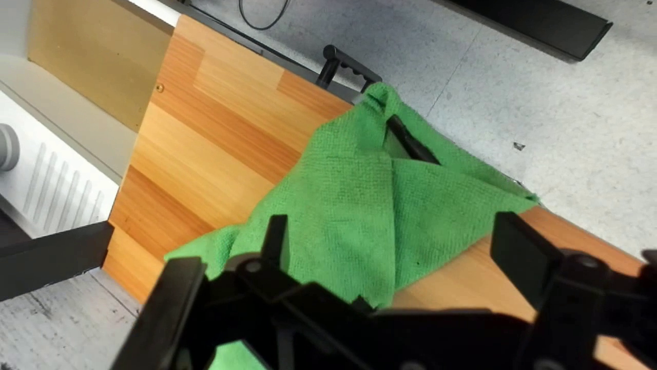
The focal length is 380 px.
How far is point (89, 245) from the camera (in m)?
0.332
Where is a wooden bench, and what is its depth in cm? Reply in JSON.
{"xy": [221, 139], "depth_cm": 29.2}
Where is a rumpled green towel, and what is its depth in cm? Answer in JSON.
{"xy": [343, 206], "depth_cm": 23.3}
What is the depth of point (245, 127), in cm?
28.3
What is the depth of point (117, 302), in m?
0.332
